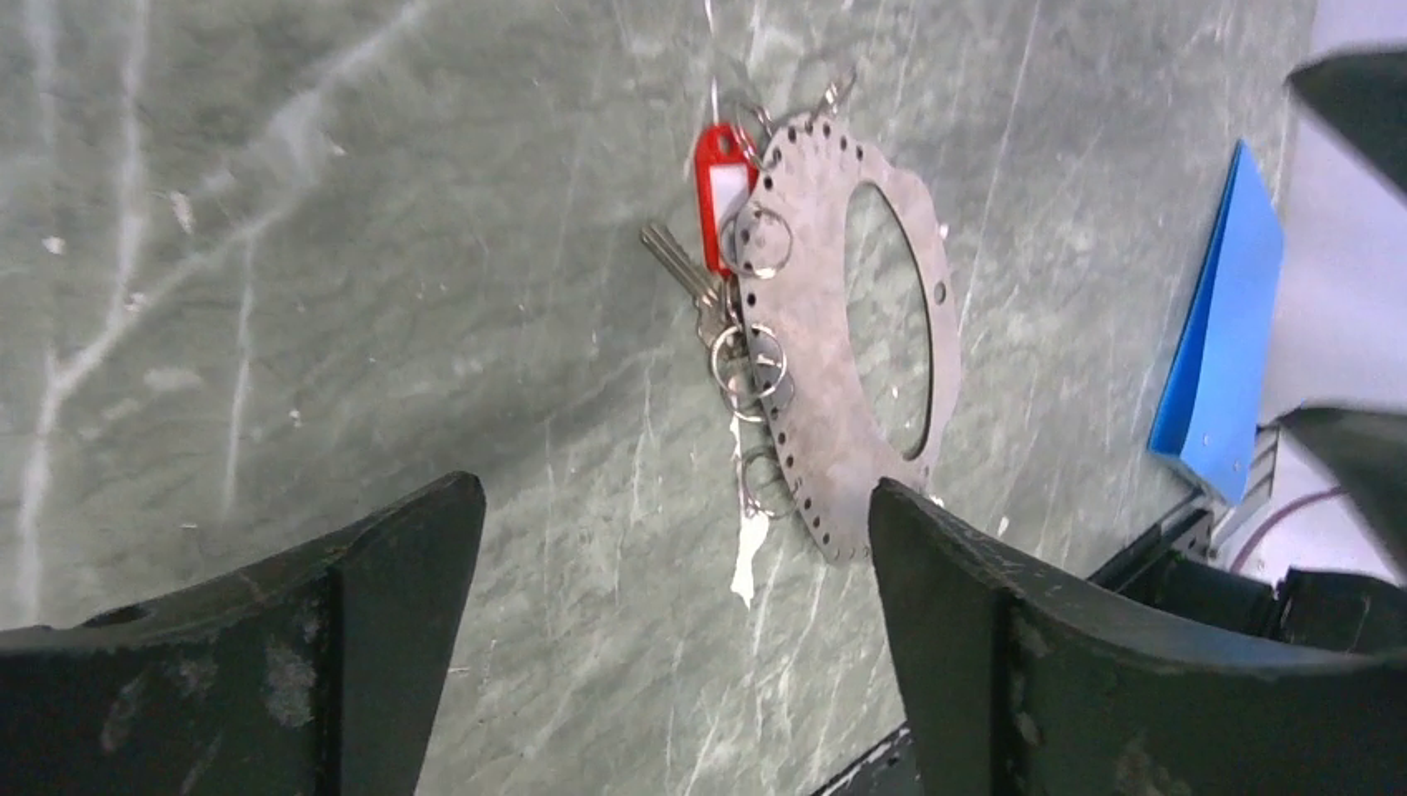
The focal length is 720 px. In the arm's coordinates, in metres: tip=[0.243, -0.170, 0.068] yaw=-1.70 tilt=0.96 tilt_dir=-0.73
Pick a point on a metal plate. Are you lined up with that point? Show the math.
Metal plate: pixel (837, 456)
Where the gripper would land, going straight down: (544, 441)
Offset right in the image ≈ 0.121 m
Offset up in the image ≈ -0.021 m
Image right, in the arm's axes = (cos(yaw), sin(yaw)) = (cos(-1.70), sin(-1.70)) = (-0.129, -0.992)
Image up, in the arm's axes = (-sin(yaw), cos(yaw)) = (0.992, -0.129)
Move = offset right × image right + offset up × image up = 0.121 × (-0.129, -0.992) + (-0.021) × (0.992, -0.129) = (-0.036, -0.117) m
Goal = tip + move = (0.243, -0.170) + (-0.036, -0.117) = (0.207, -0.287) m
Length of the move = √((-0.036)² + (-0.117)²) = 0.122 m
Lined up (within 0.02 m)? 0.122 ≥ 0.02, so no
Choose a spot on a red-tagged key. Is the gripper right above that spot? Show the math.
Red-tagged key: pixel (725, 173)
Where the gripper would land, going straight down: (544, 441)
Offset right in the image ≈ 0.059 m
Offset up in the image ≈ 0.076 m
Image right, in the arm's axes = (cos(yaw), sin(yaw)) = (cos(-1.70), sin(-1.70)) = (-0.129, -0.992)
Image up, in the arm's axes = (-sin(yaw), cos(yaw)) = (0.992, -0.129)
Move = offset right × image right + offset up × image up = 0.059 × (-0.129, -0.992) + 0.076 × (0.992, -0.129) = (0.068, -0.068) m
Goal = tip + move = (0.243, -0.170) + (0.068, -0.068) = (0.311, -0.238) m
Length of the move = √(0.068² + (-0.068)²) = 0.096 m
Lined up (within 0.02 m)? 0.096 ≥ 0.02, so no
